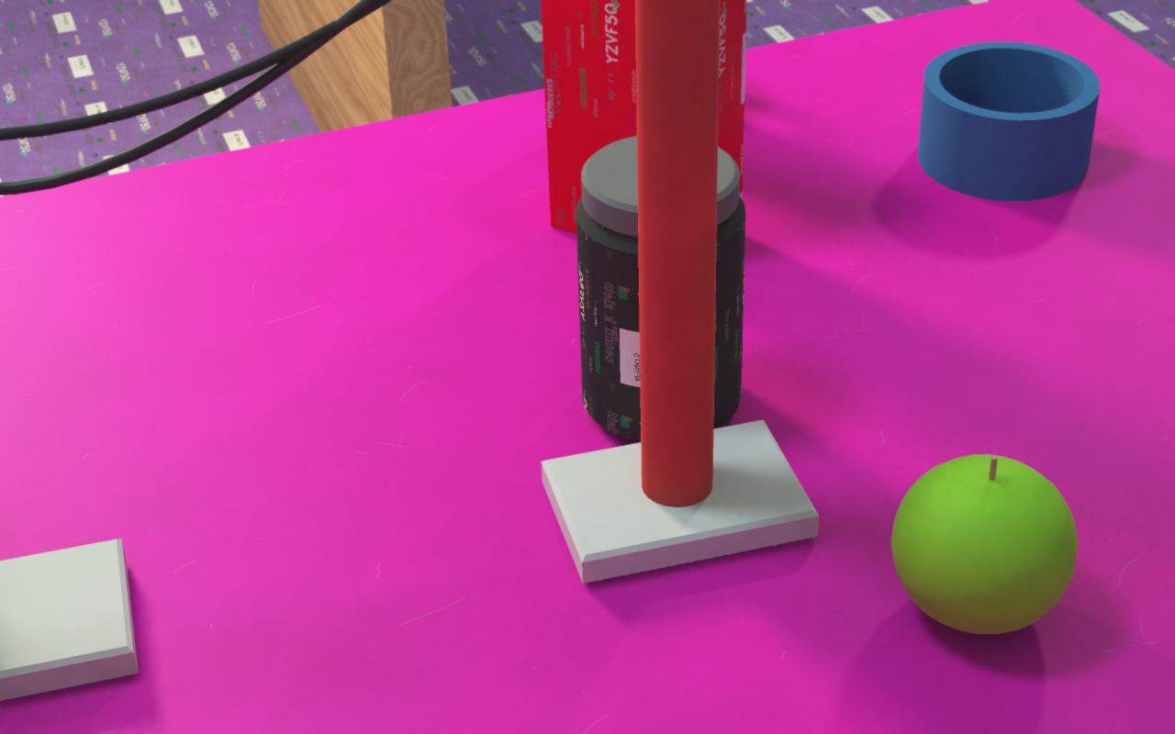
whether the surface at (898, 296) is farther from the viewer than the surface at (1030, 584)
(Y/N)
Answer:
Y
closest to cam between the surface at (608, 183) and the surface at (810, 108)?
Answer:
The surface at (608, 183)
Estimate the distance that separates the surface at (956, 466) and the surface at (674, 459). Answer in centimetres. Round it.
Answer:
Around 11 cm
